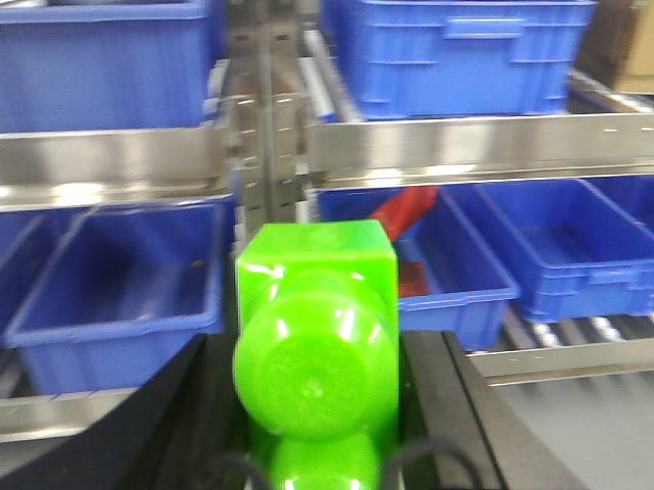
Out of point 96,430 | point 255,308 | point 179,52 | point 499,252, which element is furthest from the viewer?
point 499,252

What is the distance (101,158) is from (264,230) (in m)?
0.601

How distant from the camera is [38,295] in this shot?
1032 millimetres

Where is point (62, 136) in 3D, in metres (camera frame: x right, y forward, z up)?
(-0.308, 0.634, 0.108)

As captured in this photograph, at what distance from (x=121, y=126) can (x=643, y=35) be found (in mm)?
862

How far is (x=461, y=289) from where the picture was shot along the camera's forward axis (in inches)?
48.35

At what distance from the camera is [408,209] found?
1.324 metres

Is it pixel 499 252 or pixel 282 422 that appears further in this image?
pixel 499 252

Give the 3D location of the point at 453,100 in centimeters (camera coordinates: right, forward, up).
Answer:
(20.1, 72.0, 17.5)

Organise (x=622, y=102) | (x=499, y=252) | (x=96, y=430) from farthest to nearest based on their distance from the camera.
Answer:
(x=499, y=252), (x=622, y=102), (x=96, y=430)

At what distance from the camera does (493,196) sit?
1.407 m

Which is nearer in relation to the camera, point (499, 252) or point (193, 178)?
point (193, 178)

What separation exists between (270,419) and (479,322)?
3.387 ft

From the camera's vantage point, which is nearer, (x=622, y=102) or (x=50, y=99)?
(x=50, y=99)

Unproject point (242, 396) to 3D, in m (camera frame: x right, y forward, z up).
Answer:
(-0.013, 0.095, -0.032)

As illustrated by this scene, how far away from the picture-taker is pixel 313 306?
93mm

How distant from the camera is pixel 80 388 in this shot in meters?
1.005

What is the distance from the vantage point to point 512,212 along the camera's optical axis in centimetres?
143.1

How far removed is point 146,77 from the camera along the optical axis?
0.661 m

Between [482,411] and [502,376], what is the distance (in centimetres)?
114.3

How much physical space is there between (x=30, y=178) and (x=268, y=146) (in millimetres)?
322

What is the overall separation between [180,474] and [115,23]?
64.2 cm

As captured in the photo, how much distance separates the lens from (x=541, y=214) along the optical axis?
1.449 metres
